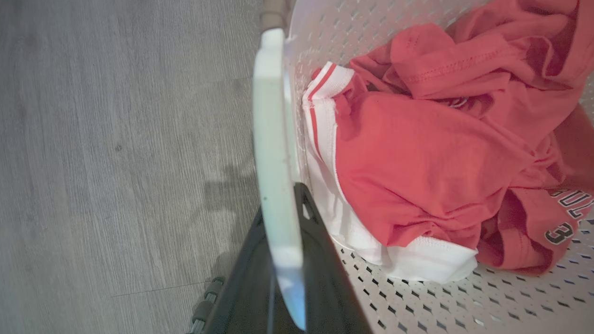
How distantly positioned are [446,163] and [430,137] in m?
0.022

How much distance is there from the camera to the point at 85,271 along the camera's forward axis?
0.362 m

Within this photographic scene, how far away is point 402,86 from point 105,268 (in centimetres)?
48.8

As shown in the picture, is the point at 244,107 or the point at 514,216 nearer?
the point at 514,216

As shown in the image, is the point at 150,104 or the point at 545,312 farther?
the point at 150,104

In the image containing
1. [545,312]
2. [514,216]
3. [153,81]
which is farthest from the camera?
[153,81]

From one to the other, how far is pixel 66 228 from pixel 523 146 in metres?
0.579

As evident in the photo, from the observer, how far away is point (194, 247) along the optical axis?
370 millimetres

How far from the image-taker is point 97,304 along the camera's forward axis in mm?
365

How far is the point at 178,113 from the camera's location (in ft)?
1.177

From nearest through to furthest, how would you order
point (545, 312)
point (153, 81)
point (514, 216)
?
point (545, 312)
point (514, 216)
point (153, 81)

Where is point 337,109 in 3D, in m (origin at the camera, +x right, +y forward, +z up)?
(0.030, 0.172, 0.043)

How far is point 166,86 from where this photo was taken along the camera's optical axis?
0.357m

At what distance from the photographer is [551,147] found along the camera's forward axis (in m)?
0.177

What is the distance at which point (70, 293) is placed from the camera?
0.361 meters

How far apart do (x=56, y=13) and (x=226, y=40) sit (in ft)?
0.949

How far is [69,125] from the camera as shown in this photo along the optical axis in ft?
1.149

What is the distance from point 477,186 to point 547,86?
0.087 meters

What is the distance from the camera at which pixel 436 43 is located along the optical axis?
157 mm

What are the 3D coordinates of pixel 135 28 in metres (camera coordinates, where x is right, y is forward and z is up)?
(-0.259, 0.352, 0.223)

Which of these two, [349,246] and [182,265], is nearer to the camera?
[349,246]

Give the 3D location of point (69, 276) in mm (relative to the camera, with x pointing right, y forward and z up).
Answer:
(-372, 360, -179)

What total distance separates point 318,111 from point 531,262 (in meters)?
0.206
